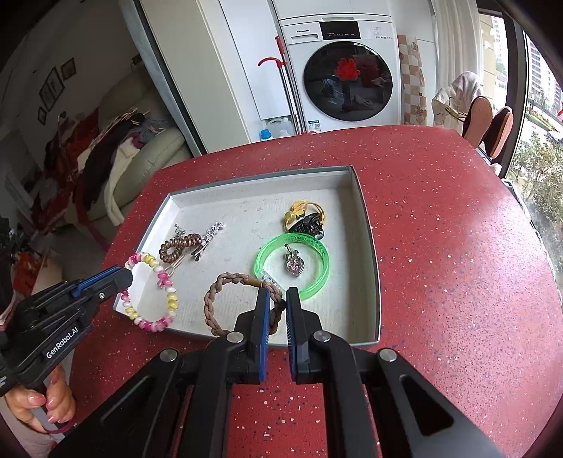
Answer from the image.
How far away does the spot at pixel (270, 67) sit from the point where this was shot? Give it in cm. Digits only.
90.7
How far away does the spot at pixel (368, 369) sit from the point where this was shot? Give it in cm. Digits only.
6.1
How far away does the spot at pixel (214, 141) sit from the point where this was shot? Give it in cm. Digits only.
102.2
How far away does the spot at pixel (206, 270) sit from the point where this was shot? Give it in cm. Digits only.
24.9
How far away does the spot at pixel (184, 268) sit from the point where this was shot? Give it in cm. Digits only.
25.9
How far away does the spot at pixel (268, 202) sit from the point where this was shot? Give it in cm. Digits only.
29.4
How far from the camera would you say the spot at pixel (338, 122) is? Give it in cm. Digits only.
109.6
